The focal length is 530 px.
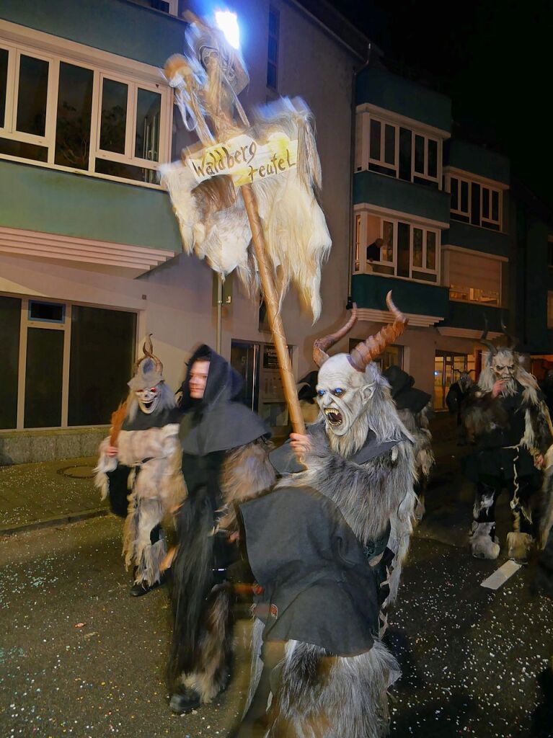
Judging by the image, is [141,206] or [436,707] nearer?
[436,707]

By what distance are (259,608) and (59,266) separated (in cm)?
930

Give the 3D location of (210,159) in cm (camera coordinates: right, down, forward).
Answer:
(-39, -123, 313)

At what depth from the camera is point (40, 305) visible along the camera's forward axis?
34.1ft

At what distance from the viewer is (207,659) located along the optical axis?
3.05m

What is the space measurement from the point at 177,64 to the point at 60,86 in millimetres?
7956

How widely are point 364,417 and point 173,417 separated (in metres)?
2.28

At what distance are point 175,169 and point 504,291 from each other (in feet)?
69.9

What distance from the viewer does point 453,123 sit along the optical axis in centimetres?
2170

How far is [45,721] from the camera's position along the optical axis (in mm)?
2951

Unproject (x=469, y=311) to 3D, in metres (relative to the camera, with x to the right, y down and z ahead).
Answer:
(7.24, -2.16, 20.06)

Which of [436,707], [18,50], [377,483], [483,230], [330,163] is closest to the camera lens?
[377,483]

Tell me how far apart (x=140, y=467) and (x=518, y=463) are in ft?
12.7

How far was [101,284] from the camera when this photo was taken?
10734 mm

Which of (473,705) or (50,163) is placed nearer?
(473,705)

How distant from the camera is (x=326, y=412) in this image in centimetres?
270

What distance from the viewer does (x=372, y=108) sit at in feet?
56.3

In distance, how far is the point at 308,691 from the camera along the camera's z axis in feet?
6.73

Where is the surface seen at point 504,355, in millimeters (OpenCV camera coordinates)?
(2427, -142, 5684)

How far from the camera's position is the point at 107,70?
1002cm

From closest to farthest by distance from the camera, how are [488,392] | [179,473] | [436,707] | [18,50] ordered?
[436,707]
[179,473]
[488,392]
[18,50]

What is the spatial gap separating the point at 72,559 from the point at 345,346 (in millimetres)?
12474
